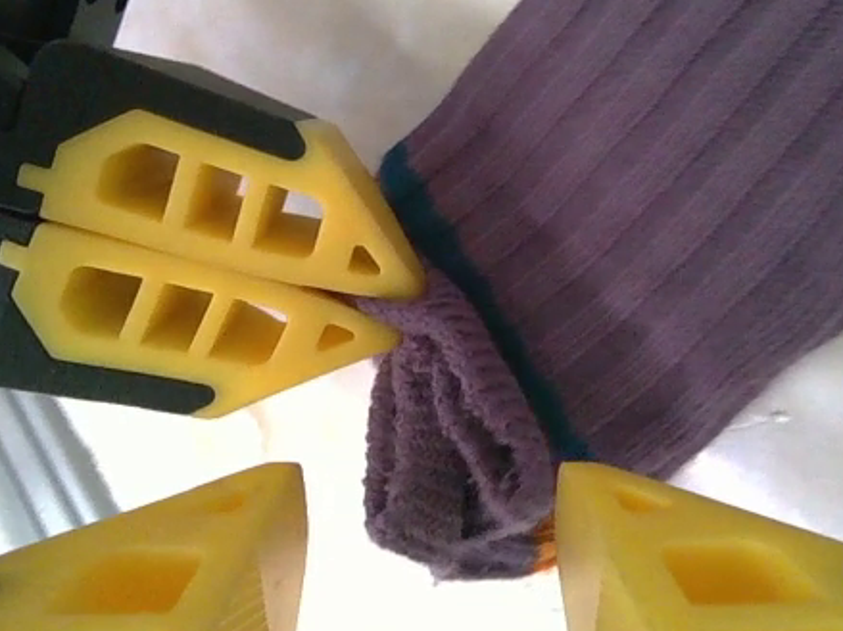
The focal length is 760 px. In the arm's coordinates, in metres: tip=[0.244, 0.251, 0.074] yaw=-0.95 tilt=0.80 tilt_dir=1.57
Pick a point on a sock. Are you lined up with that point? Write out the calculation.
Sock: pixel (765, 83)
Spot straight below the gripper: (629, 404)
Error right in the picture ≈ 0.021 m
Error up in the picture ≈ 0.057 m
Picture right, in the arm's axes = (cos(yaw), sin(yaw)) = (cos(-0.95), sin(-0.95)) = (0.582, -0.813)
Picture up, in the arm's axes = (-sin(yaw), cos(yaw)) = (0.813, 0.582)
Move = error right * picture right + error up * picture up = 0.021 * (0.582, -0.813) + 0.057 * (0.813, 0.582) = (0.059, 0.016) m
New position = tip + move = (0.244, 0.251) + (0.059, 0.016) = (0.303, 0.267) m
Length of the move = sqrt(0.059^2 + 0.016^2) = 0.061 m
Lined up (within 0.02 m)? 0.061 >= 0.02, so no
